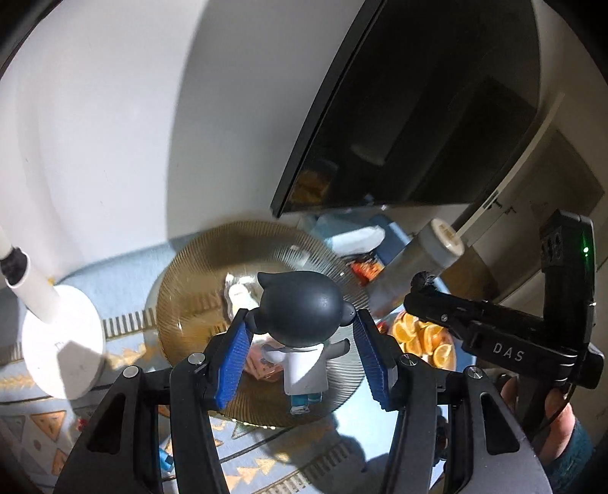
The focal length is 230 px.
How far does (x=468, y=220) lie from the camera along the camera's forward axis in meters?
1.343

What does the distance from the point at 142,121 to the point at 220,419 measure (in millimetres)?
333

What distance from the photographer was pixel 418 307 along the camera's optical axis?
0.159 meters

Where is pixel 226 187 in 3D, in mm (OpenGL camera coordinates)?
(-100, 88, -292)

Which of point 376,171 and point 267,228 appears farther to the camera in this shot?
point 267,228

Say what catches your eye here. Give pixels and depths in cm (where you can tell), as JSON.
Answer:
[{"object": "round-headed figurine", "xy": [302, 323], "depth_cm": 9.6}, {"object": "amber glass bowl", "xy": [190, 289]}]

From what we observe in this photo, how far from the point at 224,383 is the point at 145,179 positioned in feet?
0.793

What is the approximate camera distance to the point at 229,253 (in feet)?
1.071

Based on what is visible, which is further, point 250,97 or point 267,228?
point 267,228

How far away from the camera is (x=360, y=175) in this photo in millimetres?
232

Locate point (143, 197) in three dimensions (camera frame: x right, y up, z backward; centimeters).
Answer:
(-18.9, 6.6, -22.7)

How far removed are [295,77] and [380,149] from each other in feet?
0.409

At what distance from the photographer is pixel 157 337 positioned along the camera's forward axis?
24.4 centimetres

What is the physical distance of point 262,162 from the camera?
0.945 feet

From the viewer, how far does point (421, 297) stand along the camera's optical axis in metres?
0.159

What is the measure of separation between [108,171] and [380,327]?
0.455 metres

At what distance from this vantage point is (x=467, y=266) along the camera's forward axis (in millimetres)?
2434
